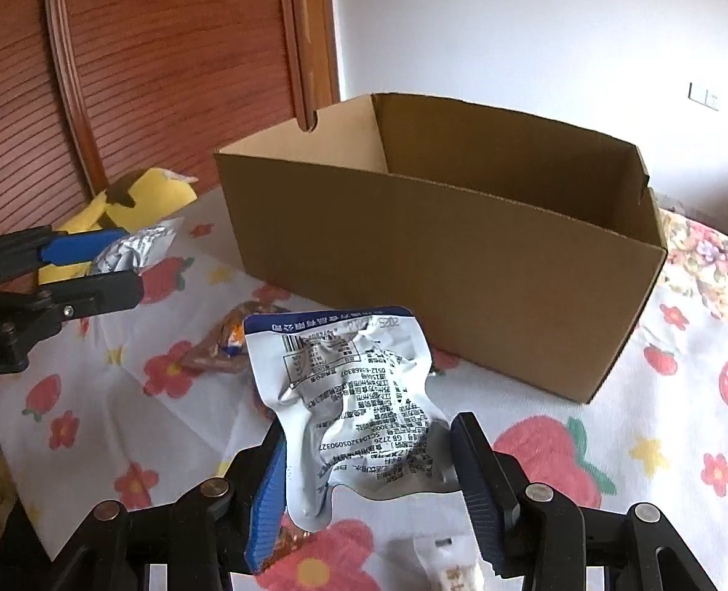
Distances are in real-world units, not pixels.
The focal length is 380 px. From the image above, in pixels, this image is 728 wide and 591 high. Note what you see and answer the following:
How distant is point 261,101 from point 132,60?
1.439 ft

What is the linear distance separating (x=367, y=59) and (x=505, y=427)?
216.9 centimetres

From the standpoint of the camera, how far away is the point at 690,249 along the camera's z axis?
0.762 meters

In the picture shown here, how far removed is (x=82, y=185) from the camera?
648 mm

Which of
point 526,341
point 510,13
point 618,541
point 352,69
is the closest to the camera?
point 618,541

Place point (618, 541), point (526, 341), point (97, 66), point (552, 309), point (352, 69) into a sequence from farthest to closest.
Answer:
point (352, 69), point (97, 66), point (526, 341), point (552, 309), point (618, 541)

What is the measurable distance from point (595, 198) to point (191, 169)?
898 mm

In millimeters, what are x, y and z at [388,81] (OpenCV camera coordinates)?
(128, -1199, 1876)

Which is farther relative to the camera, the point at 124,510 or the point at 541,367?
the point at 541,367

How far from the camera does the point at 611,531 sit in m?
0.057

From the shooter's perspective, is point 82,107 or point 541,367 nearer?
point 541,367

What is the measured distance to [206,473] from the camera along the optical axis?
0.192 meters

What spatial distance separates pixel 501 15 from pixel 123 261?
1924 mm

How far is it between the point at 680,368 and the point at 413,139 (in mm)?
365

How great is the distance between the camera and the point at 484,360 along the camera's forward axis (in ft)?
0.785

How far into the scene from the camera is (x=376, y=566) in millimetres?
151

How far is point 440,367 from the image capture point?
0.247 metres

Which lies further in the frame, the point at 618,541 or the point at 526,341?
the point at 526,341

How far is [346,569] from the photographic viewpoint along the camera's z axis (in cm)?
15.0

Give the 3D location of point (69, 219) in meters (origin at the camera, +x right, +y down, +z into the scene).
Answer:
(-0.598, -0.164, 0.590)

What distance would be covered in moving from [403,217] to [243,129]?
3.117 ft

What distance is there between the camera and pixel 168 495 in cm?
18.0

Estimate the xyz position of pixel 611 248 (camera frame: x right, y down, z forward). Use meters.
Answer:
(0.113, -0.024, 0.147)
